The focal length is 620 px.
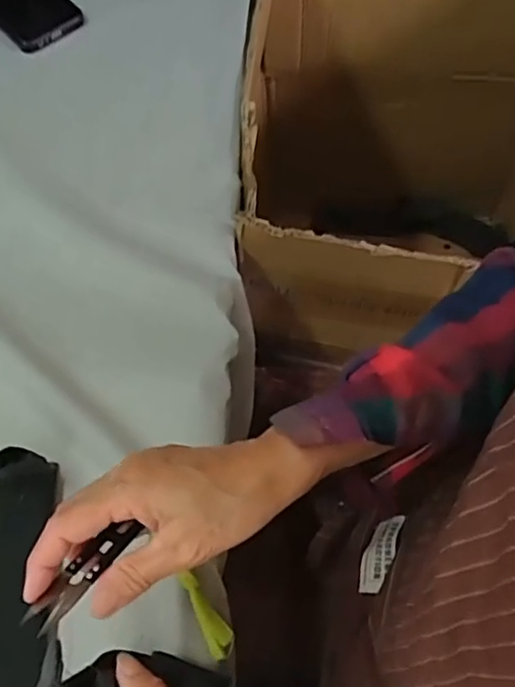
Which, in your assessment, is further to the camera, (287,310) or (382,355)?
(287,310)

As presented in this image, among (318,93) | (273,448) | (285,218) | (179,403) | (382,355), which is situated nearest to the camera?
(273,448)

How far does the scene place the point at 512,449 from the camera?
0.850ft

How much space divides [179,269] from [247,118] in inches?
6.89

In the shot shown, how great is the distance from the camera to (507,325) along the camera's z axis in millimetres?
359

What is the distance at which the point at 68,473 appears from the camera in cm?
44.3

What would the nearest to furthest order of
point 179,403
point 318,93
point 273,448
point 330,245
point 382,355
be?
1. point 273,448
2. point 382,355
3. point 179,403
4. point 330,245
5. point 318,93

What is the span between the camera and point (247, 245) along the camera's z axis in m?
0.555

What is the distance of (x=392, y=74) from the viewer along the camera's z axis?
916 mm

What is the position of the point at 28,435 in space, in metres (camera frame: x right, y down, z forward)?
(-0.172, 0.070, 0.452)

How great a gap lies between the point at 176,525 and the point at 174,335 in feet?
0.752

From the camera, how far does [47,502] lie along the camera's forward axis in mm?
423

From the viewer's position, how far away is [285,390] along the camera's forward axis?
63.3 cm

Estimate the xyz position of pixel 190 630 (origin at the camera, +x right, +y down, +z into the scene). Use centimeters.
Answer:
(-4.6, 19.7, 40.2)

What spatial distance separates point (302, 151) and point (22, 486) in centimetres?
78.1

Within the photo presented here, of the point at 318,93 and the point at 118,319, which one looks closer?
the point at 118,319

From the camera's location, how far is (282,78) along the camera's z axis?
916mm

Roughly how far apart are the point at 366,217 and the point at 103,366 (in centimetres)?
75.5

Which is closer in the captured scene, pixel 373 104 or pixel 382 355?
pixel 382 355

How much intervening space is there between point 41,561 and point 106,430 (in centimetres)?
16.4

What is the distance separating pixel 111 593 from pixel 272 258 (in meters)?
0.341

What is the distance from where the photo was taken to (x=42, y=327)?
19.27 inches

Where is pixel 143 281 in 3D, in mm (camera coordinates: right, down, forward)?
(-95, -48, 517)
